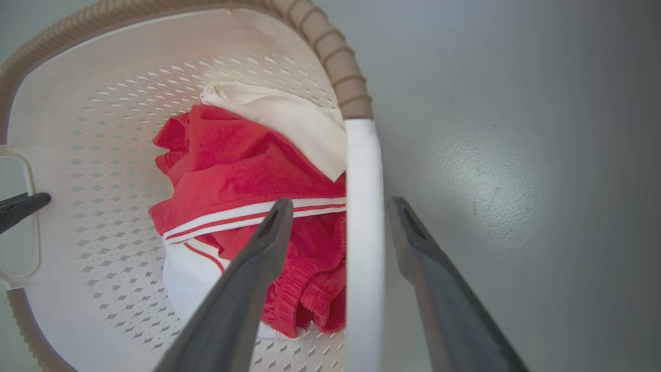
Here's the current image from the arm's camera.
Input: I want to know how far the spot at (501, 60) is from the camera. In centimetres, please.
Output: about 17.9 cm
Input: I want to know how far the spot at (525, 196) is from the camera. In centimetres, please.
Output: about 17.7 cm
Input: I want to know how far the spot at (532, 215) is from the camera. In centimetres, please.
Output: about 17.6 cm
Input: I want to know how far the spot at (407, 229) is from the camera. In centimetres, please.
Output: about 8.8 cm
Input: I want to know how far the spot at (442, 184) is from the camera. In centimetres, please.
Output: about 19.7 cm
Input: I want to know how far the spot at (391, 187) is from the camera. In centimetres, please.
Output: about 20.7 cm
